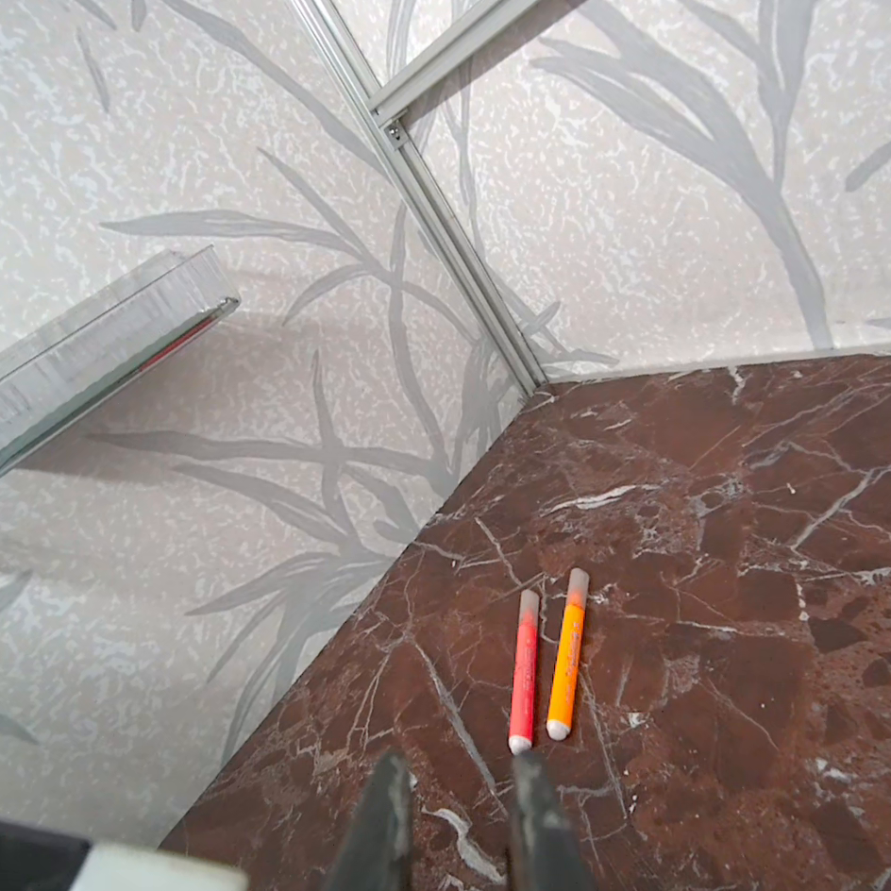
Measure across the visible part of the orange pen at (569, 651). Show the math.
Physical span ≈ 13.2 cm
Edges: (557, 739), (582, 569)
Span in the image = √((582 − 557)² + (739 − 569)²) = 172 px
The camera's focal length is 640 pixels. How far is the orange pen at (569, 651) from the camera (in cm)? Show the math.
Distance from the camera = focal length × physical span ÷ span in the image = 640 × 13.2 ÷ 172 = 49.1 cm
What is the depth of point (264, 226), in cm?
71.9
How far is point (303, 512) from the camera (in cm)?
73.8
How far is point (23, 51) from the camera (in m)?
0.592
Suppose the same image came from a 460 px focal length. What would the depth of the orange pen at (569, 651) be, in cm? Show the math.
Distance from the camera = focal length × physical span ÷ span in the image = 460 × 13.2 ÷ 172 = 35.3 cm
